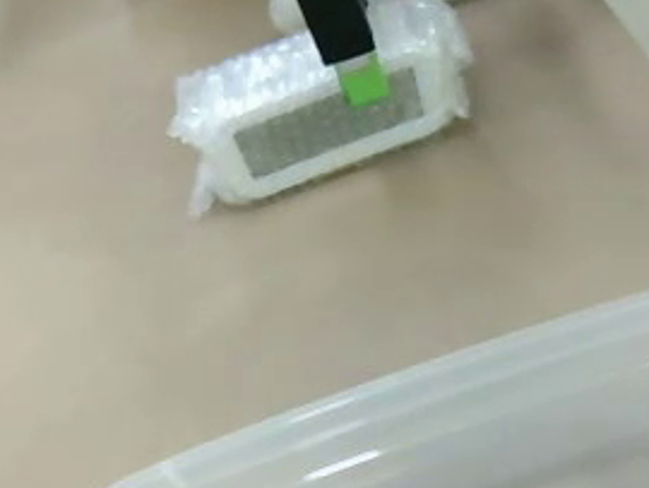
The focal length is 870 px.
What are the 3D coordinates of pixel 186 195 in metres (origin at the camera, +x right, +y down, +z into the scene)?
(-0.088, -0.032, 0.557)

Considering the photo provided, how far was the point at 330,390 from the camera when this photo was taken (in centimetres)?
44.5

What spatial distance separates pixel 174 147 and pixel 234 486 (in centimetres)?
30.9

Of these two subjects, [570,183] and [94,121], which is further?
[94,121]

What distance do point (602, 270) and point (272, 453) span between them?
0.219 meters

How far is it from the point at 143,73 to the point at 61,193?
0.119 m

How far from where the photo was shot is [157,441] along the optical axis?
452mm

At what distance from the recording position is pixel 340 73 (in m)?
0.460

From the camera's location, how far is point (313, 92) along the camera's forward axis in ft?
1.573

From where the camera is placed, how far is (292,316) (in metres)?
0.479

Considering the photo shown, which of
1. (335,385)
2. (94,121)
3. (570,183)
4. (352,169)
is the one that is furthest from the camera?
(94,121)

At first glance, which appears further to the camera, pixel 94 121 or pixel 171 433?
pixel 94 121

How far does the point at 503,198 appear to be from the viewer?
496 mm

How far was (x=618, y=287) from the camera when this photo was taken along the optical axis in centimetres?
44.2

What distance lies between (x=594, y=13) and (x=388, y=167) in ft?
0.637

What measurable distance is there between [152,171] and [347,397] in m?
0.298

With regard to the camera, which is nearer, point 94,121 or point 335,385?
point 335,385

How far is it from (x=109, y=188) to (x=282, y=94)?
0.165 m

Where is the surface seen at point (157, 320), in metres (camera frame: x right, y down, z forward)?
(-0.097, 0.043, 0.500)

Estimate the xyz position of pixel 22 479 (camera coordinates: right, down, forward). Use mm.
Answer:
(-171, 126, 458)

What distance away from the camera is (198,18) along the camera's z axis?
67.7cm

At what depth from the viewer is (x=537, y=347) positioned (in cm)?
32.3

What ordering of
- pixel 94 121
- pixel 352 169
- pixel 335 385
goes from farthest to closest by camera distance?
pixel 94 121 → pixel 352 169 → pixel 335 385
